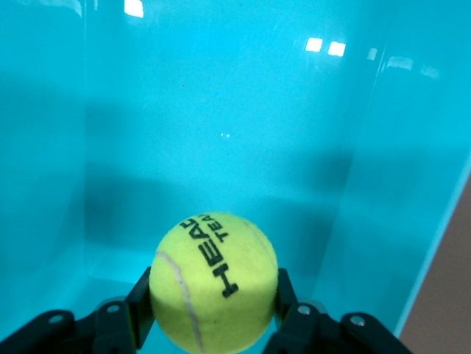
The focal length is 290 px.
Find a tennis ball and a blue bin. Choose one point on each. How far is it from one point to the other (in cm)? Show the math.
Tennis ball: pixel (213, 276), depth ≈ 12.2 cm
Blue bin: pixel (313, 119), depth ≈ 23.8 cm
Offset in the image plane ≈ 11.7 cm
Depth offset = 23.8 - 12.2 = 11.6 cm
Straight-line distance = sqrt(offset in the image plane^2 + depth offset^2) = sqrt(11.7^2 + 11.6^2) = 16.5 cm
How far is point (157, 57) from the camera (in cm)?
21.6
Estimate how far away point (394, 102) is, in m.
0.200
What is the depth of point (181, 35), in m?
0.212
